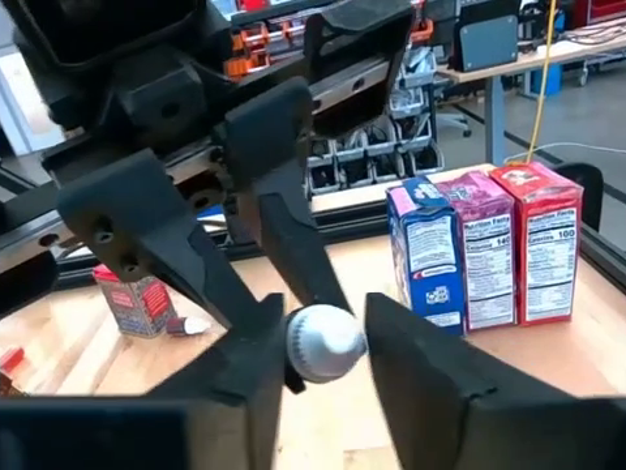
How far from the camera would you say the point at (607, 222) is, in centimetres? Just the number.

206.6

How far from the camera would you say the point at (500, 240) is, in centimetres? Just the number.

32.9

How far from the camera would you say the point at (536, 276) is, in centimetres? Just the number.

34.4

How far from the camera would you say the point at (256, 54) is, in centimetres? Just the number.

208.9

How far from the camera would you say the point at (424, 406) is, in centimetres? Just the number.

7.2

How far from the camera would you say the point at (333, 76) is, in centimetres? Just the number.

15.6

